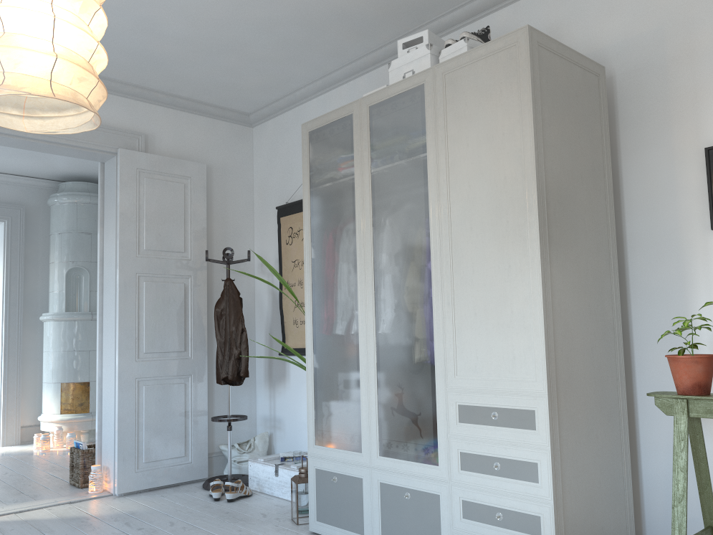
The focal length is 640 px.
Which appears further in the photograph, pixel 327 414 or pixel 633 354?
pixel 327 414

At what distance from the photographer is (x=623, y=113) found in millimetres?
2920

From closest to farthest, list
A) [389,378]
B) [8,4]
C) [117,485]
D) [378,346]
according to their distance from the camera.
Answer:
[8,4]
[117,485]
[389,378]
[378,346]

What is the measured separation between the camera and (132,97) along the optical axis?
15.0ft

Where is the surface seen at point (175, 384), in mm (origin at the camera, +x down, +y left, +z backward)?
(832, 1281, -4489)

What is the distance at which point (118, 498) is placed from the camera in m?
4.11

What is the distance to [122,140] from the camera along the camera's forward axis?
176 inches

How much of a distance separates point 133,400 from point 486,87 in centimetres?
310

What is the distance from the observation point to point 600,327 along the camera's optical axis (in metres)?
2.62

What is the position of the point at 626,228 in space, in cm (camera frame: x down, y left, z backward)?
(-18, -122, -288)

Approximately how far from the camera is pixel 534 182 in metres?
2.39

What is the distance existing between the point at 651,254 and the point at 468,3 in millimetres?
1708

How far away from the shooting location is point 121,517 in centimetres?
367

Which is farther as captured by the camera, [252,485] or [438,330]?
[252,485]

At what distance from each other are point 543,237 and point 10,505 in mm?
3652

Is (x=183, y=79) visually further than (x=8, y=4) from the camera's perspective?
Yes

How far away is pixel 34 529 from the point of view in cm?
346

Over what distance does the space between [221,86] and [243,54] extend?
0.55 meters

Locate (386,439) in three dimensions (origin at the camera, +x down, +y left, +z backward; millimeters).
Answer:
(1381, -242, -5083)

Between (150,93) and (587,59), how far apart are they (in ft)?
10.2

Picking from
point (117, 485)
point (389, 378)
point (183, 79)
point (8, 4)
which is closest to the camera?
point (8, 4)

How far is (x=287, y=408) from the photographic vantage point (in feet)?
15.4

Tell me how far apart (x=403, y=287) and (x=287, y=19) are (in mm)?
2333
